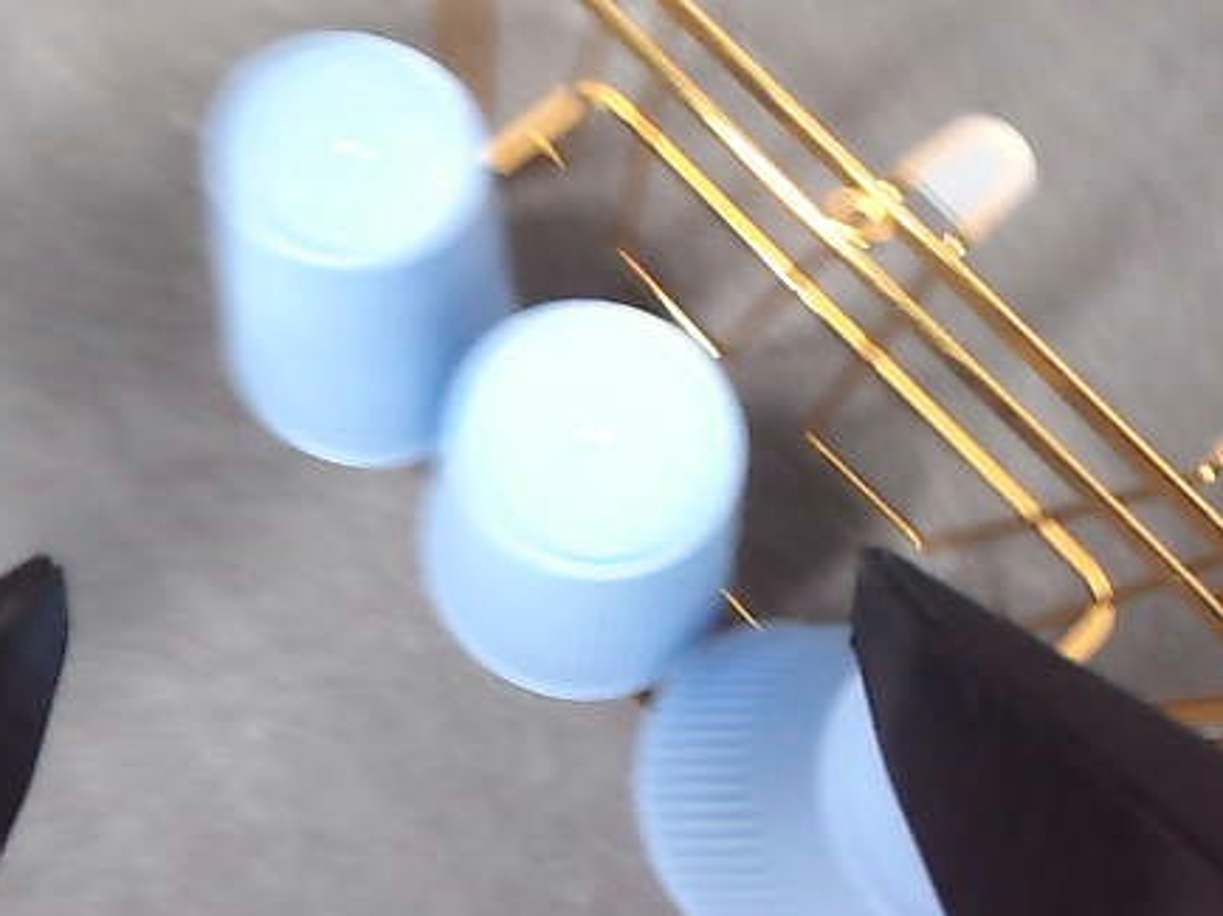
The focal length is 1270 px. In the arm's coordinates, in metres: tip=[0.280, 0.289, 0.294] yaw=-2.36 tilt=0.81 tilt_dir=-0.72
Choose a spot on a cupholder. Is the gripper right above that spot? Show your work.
Cupholder: at (860, 353)
Going straight down, the gripper lands at: (517, 784)
Offset right in the picture ~ 0.111 m
Offset up in the picture ~ 0.128 m
Picture right, in the arm's axes = (cos(yaw), sin(yaw)) = (cos(-2.36), sin(-2.36)) = (-0.710, -0.704)
Picture up, in the arm's axes = (-sin(yaw), cos(yaw)) = (0.704, -0.710)
Move = offset right * picture right + offset up * picture up = 0.111 * (-0.710, -0.704) + 0.128 * (0.704, -0.710) = (0.011, -0.169) m
Goal = tip + move = (0.280, 0.289) + (0.011, -0.169) = (0.291, 0.120) m
Length of the move = sqrt(0.011**2 + (-0.169)**2) = 0.169 m
Lined up (within 0.02 m)? 0.169 >= 0.02, so no
